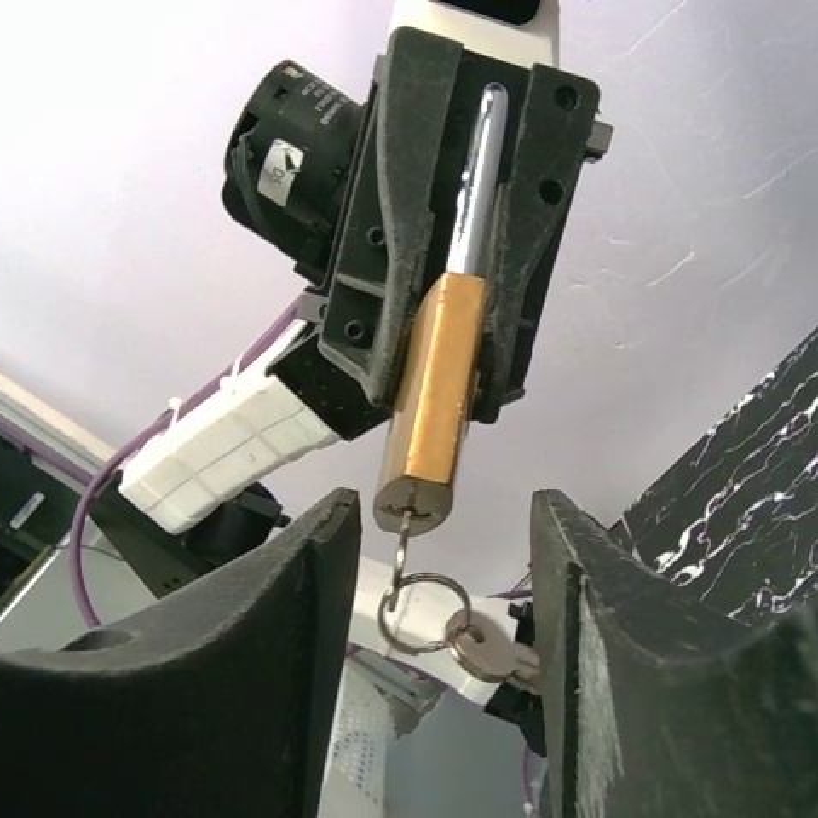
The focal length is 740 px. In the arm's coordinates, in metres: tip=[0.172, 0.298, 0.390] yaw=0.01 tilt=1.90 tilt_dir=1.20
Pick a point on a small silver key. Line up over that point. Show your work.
Small silver key: pixel (496, 660)
Going straight down, the gripper lands at: (441, 503)
Error right in the picture ≈ -0.186 m (measured parallel to the ground, though from here the point appears right of the landing spot)
Error up in the picture ≈ 0.286 m (measured parallel to the ground, though from here the point appears below the landing spot)
Picture right, in the arm's axes = (cos(yaw), sin(yaw)) = (cos(0.01), sin(0.01)) = (1.000, 0.010)
Picture up, in the arm's axes = (-sin(yaw), cos(yaw)) = (-0.010, 1.000)
Move = error right · picture right + error up · picture up = -0.186 · (1.000, 0.010) + 0.286 · (-0.010, 1.000) = (-0.189, 0.284) m
Target = tip + move = (0.172, 0.298) + (-0.189, 0.284) = (-0.017, 0.582) m
Distance to move = √((-0.189)² + 0.284²) = 0.341 m
Lined up before moving (within 0.02 m)? 0.341 ≥ 0.02, so no
